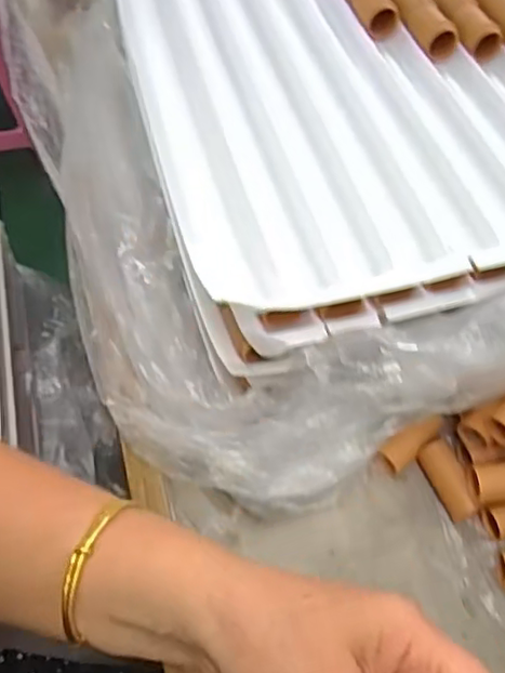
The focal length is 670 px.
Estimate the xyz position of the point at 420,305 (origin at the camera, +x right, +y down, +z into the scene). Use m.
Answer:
(0.090, -0.017, 0.351)

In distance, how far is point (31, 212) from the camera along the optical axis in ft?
5.240

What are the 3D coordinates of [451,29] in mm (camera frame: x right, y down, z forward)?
(136, -210, 442)

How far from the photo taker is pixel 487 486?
0.369 meters

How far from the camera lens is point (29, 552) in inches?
11.15

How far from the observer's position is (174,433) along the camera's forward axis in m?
0.378

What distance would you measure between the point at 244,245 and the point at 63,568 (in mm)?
185

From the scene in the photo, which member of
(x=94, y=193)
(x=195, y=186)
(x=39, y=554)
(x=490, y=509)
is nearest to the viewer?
(x=39, y=554)

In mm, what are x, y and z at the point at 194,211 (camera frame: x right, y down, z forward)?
(-34, -74, 400)

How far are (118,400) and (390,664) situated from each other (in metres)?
0.215

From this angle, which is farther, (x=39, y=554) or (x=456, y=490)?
(x=456, y=490)

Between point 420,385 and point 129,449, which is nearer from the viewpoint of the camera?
point 420,385

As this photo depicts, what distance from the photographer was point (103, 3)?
58.7 cm

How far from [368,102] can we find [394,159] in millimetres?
66

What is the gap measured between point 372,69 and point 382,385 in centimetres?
26.6

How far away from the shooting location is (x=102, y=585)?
0.883ft

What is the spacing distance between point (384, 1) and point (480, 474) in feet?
1.097

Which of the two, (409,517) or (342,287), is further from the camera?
(409,517)

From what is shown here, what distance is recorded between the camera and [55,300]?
765mm

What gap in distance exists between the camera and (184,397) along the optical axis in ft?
1.227

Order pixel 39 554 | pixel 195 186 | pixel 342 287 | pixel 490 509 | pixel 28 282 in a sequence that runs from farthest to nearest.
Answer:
pixel 28 282 > pixel 195 186 > pixel 490 509 > pixel 342 287 > pixel 39 554

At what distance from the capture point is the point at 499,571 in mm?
371

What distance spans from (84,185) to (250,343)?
21.0 centimetres
